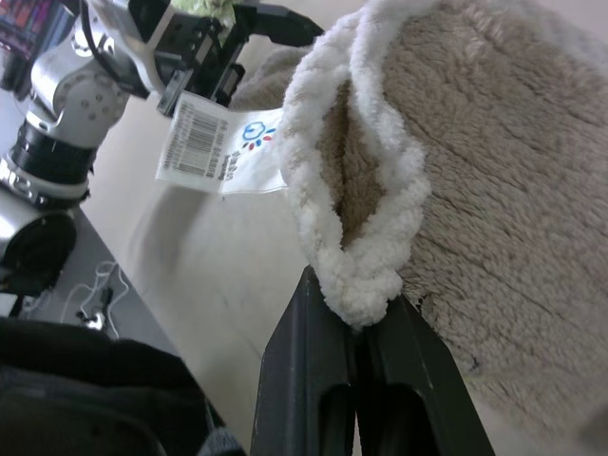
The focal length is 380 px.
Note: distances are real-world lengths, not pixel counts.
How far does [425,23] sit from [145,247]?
35.7 centimetres

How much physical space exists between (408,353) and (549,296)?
0.048 metres

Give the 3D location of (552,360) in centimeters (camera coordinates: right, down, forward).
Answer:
(6.0, 3.1, 8.9)

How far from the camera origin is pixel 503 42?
0.308 ft

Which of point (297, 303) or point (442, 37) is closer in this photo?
point (297, 303)

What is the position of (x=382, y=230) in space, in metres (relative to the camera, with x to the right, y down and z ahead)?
(0.016, 0.000, 0.072)

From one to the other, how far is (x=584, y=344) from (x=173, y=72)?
10.34 inches

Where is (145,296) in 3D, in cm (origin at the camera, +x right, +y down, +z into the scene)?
(-14.8, 6.6, 36.2)

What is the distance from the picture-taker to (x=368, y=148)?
0.083 metres

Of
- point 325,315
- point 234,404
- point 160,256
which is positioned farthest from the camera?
point 160,256

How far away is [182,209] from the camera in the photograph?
0.365 meters

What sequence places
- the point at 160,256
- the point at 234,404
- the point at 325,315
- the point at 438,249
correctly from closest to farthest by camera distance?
the point at 325,315 → the point at 438,249 → the point at 234,404 → the point at 160,256

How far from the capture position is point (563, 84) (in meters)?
0.091

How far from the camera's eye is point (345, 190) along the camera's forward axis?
8.6 cm

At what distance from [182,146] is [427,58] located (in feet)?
0.635

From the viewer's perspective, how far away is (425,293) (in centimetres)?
8.4

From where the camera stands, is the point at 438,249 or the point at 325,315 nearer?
the point at 325,315

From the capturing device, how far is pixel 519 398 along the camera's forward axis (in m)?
0.099

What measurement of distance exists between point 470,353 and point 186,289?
27.8cm

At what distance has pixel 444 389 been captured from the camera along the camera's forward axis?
0.059 m

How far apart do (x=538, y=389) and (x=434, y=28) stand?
9.8 cm

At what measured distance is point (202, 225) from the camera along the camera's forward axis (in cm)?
33.7

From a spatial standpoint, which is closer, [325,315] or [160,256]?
[325,315]
